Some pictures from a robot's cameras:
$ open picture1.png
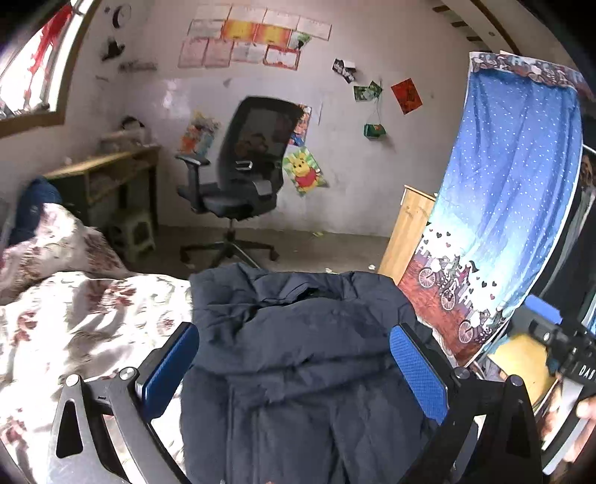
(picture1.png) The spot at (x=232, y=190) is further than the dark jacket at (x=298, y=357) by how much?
Roughly 642 millimeters.
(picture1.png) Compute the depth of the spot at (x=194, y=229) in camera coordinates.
Around 1797 millimeters.
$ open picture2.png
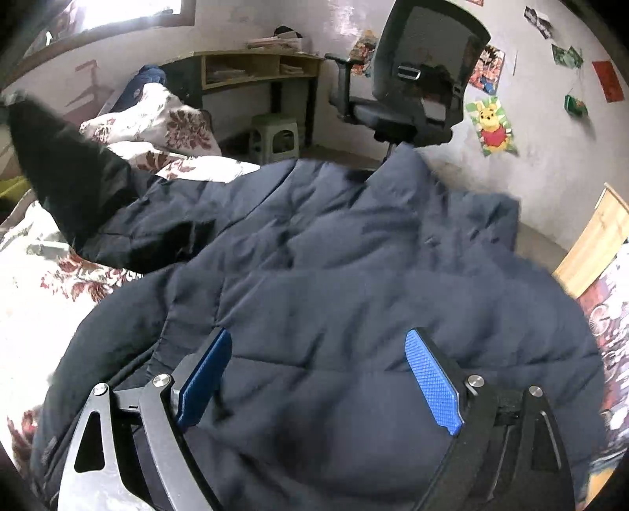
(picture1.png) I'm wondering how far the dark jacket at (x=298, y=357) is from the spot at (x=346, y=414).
My estimate is 120 millimeters.
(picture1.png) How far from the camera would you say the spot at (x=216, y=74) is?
About 1256 millimeters from the camera.
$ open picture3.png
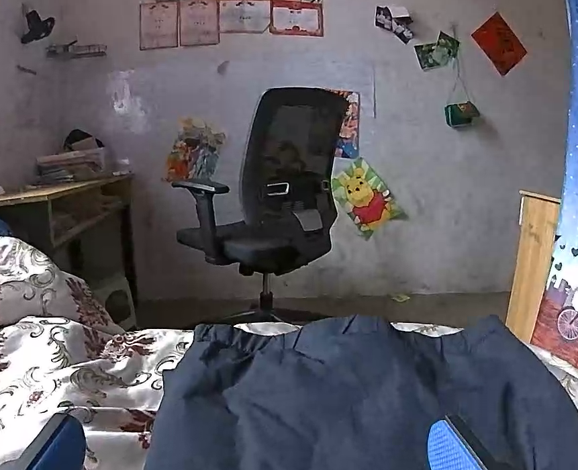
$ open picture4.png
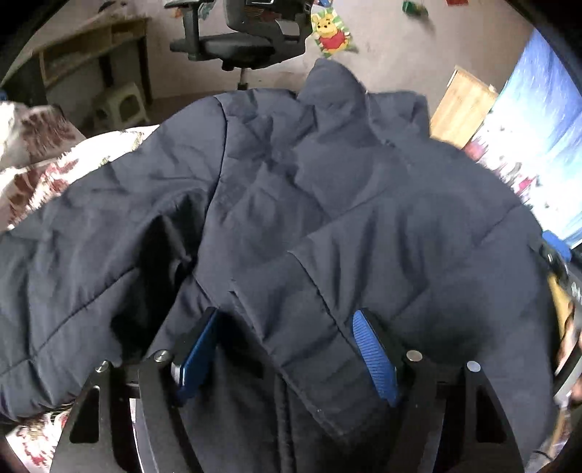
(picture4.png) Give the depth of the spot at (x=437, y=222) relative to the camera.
155 millimeters or so.
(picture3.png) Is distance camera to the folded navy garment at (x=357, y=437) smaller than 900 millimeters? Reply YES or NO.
YES
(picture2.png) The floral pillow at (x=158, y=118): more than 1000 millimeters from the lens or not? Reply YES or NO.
NO
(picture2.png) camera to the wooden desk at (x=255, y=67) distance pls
782 millimeters from the camera.
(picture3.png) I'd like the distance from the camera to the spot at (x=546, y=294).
About 1147 millimeters from the camera.
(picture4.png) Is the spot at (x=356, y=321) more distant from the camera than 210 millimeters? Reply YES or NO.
NO
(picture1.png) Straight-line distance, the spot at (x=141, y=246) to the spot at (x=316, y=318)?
1436 millimeters or so.
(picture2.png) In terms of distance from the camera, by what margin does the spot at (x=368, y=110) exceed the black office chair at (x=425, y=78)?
It's 171 millimeters deeper.
